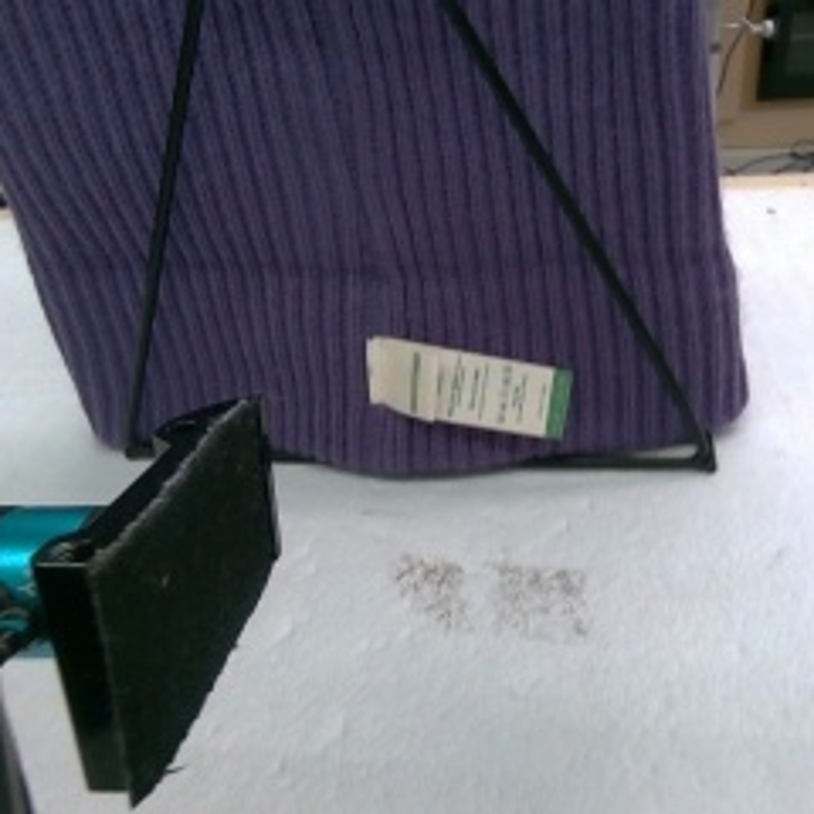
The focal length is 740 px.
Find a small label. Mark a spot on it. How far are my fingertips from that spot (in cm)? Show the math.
Where the fingertips would meet: at (550, 448), depth ≈ 11.2 cm
Small label: at (466, 388), depth ≈ 21.0 cm
Ahead = object depth - fingertip depth = 21.0 - 11.2 = 9.8 cm
Right of the fingertips ≈ -1.6 cm
Down from the fingertips ≈ -1.1 cm
Straight-line distance = √(ahead² + right² + down²) = √(9.8² + (-1.6)² + (-1.1)²) = 10.0 cm
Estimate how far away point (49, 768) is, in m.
0.16
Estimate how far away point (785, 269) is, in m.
0.32
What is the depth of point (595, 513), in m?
0.21
